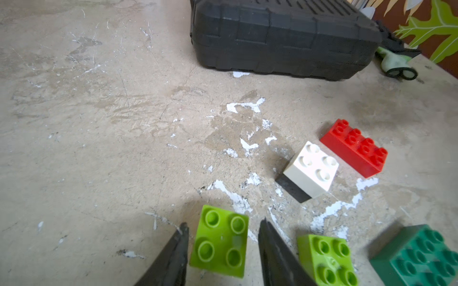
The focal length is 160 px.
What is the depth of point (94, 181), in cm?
13.7
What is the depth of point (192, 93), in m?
0.21
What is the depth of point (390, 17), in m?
0.54
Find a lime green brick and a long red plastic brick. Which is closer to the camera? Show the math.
Lime green brick: at (220, 245), depth ≈ 9.2 cm
Long red plastic brick: at (355, 148), depth ≈ 18.3 cm
Comparison: 9.2 < 18.3
Answer: lime green brick
